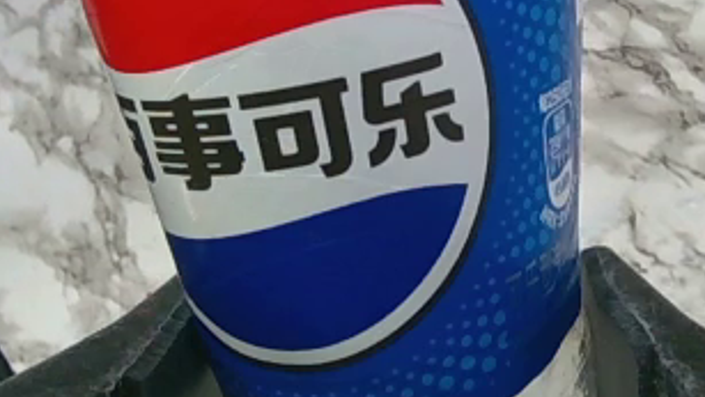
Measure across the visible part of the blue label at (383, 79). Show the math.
True span ≈ 5.1 cm
Opposite edges: (117, 95), (578, 69)
Span in the image = √((578 - 117)² + (95 - 69)²) = 462 px
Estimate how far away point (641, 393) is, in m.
0.096
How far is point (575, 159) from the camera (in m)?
0.113
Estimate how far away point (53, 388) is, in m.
0.089
